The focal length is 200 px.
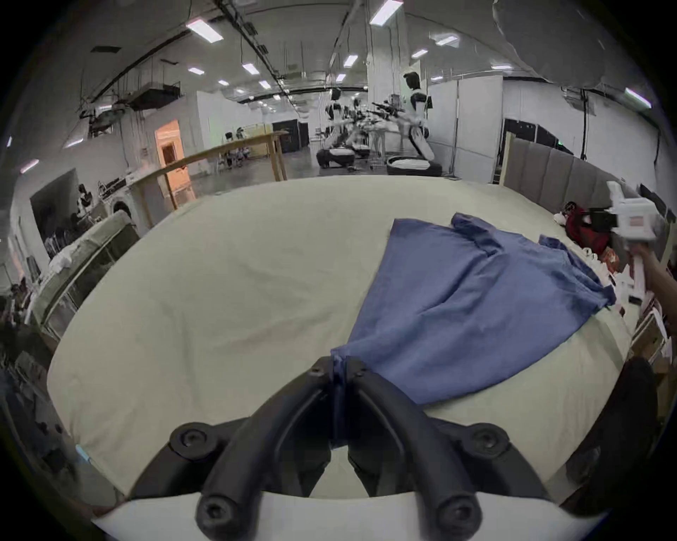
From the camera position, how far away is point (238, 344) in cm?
22.5

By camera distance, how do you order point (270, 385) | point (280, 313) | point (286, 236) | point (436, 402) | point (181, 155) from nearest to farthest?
point (436, 402)
point (270, 385)
point (280, 313)
point (286, 236)
point (181, 155)

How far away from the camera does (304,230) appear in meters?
0.456

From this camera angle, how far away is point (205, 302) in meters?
0.286

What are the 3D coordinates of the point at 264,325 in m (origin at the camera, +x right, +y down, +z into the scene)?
(-0.098, 0.072, 0.249)

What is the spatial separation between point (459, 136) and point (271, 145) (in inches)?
114.17

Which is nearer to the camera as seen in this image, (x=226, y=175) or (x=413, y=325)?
(x=413, y=325)

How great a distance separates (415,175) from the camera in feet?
7.202

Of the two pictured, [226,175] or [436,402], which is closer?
[436,402]

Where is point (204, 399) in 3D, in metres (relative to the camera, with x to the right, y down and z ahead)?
(-0.152, 0.145, 0.163)

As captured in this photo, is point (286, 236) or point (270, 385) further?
point (286, 236)

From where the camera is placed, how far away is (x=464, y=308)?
22.4cm

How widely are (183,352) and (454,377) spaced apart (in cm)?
32.8

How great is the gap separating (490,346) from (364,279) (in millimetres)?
203

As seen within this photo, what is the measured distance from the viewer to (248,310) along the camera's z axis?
10.66 inches

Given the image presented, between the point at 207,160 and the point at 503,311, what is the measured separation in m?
7.464

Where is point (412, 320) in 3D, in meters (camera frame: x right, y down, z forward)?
(0.074, 0.050, 0.189)

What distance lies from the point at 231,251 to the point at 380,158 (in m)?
4.583

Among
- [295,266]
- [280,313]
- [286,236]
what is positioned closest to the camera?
[280,313]

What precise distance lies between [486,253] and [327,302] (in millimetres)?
316

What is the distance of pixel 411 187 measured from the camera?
742mm

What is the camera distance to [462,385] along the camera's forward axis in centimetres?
14.0

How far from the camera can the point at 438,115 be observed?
2.669m
